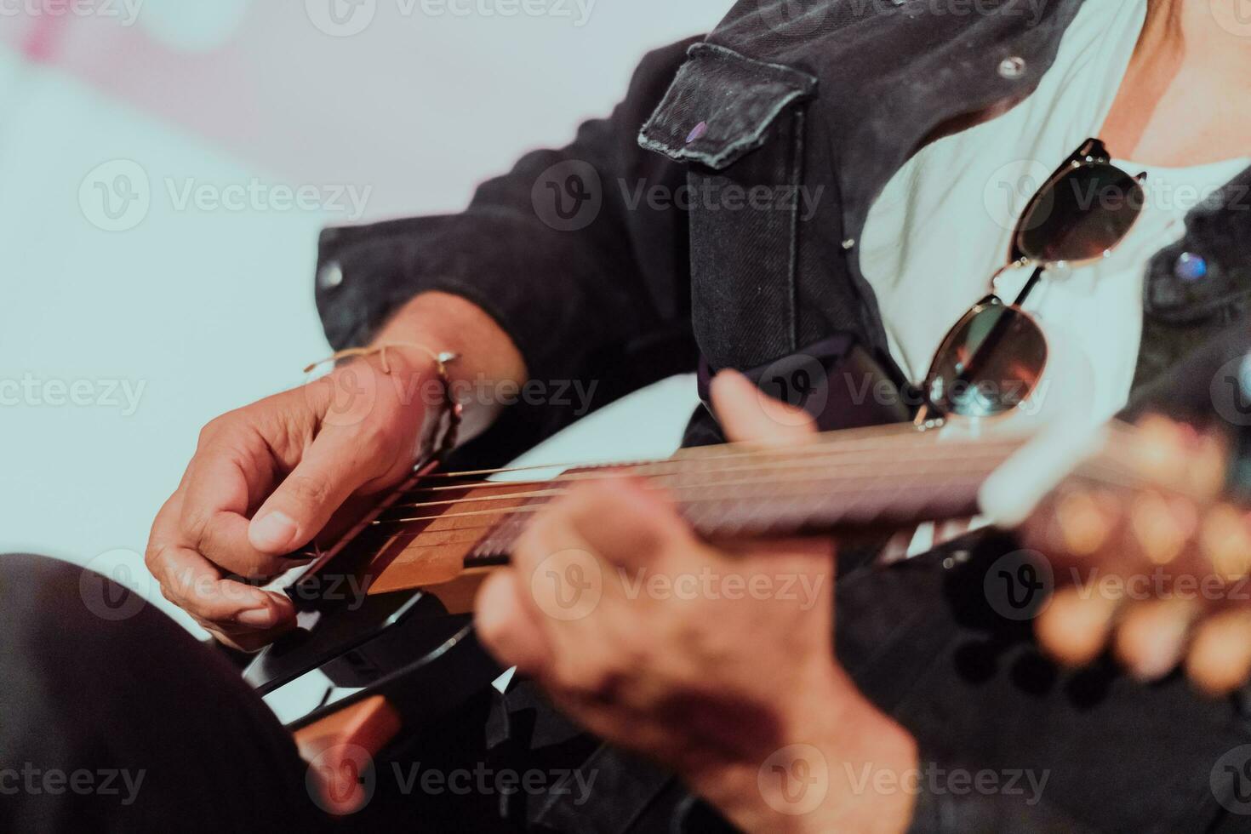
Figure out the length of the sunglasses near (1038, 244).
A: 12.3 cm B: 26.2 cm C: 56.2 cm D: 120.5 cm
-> A
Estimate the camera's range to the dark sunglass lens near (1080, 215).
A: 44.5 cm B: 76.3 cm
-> A
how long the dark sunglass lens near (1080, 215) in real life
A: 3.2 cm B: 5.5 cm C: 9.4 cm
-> B
